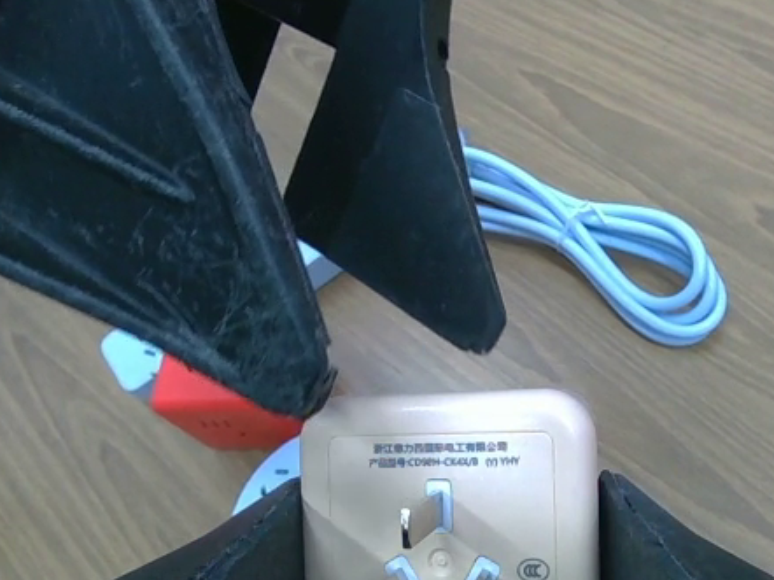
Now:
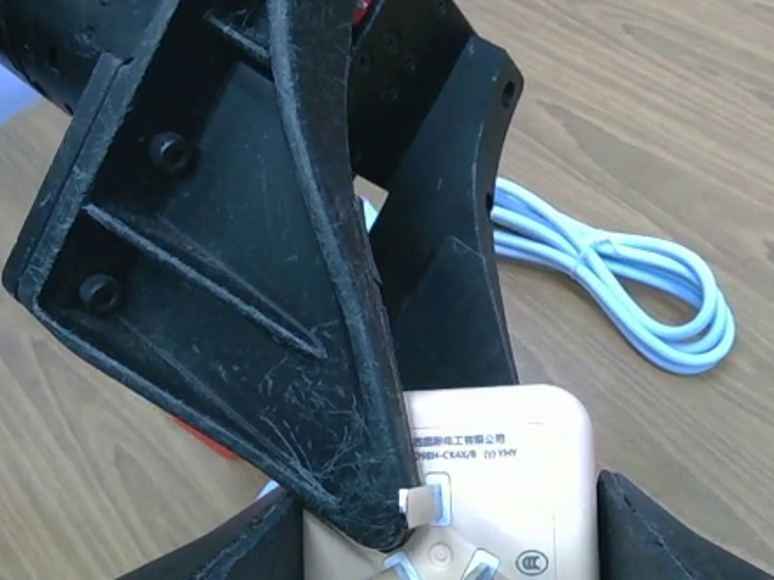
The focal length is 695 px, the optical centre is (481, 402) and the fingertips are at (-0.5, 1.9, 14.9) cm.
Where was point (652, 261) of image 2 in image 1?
[640, 232]
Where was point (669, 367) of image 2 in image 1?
[660, 339]
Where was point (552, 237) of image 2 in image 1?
[537, 210]
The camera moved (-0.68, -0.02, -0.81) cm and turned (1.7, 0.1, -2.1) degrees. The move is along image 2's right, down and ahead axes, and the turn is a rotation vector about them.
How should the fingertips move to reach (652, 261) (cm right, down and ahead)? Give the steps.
Match in image 1: (640, 232)
Lens distortion: small
Corrected for the turn = (640, 232) rotated by (-1.7, -0.1, 2.1) degrees = (643, 260)
Shift in x = 643 - 652 = -9 px, too small to triangulate
Depth by eye ~ 36.8 cm
Right of the camera = (x - centre x) * depth / focal length = (652 - 481) * 36.8 / 695 = 9.1 cm
Down from the camera = (y - centre y) * depth / focal length = (261 - 402) * 36.8 / 695 = -7.5 cm
From the fingertips = (right, down, depth) - fingertips = (9.1, -7.5, 36.8) - (-0.5, 1.9, 14.9) = (9.6, -9.4, 21.9) cm
Would closing now pinch that exact spot? no
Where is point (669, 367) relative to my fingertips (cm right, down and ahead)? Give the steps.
Match in image 1: (660, 339)
Lens distortion: small
Corrected for the turn = (660, 339) rotated by (-1.7, -0.1, 2.1) degrees = (660, 366)
Shift in x = 660 - 669 = -9 px, too small to triangulate
Depth by eye ~ 36.5 cm
Right of the camera = (x - centre x) * depth / focal length = (669 - 481) * 36.5 / 695 = 9.9 cm
Down from the camera = (y - centre y) * depth / focal length = (367 - 402) * 36.5 / 695 = -1.8 cm
From the fingertips = (right, down, depth) - fingertips = (9.9, -1.8, 36.5) - (-0.5, 1.9, 14.9) = (10.4, -3.7, 21.6) cm
Would closing now pinch that exact spot? no
